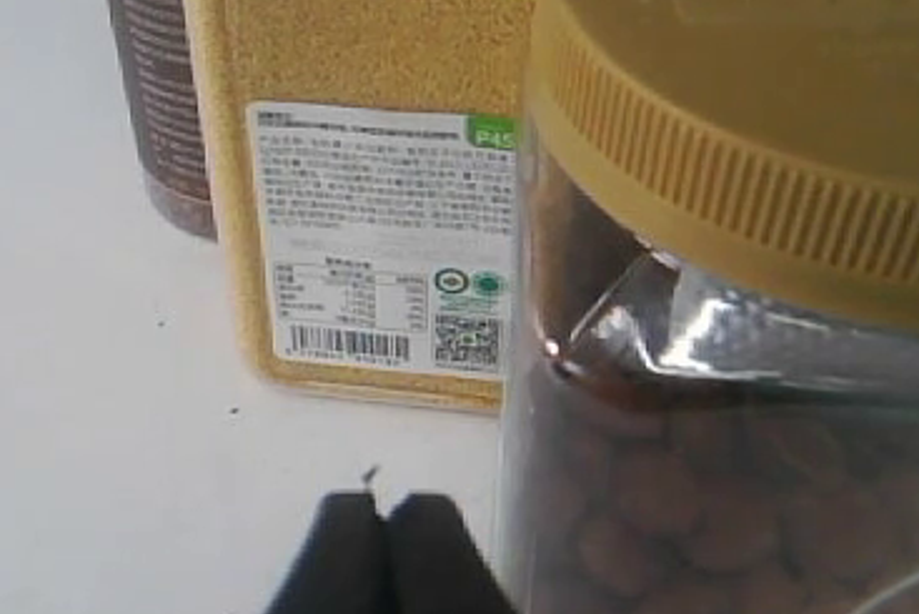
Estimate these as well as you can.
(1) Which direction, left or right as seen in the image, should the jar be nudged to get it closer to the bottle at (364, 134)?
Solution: left
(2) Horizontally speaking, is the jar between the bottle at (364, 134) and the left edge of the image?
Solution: no
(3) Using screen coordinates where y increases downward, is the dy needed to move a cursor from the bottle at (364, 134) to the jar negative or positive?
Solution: positive
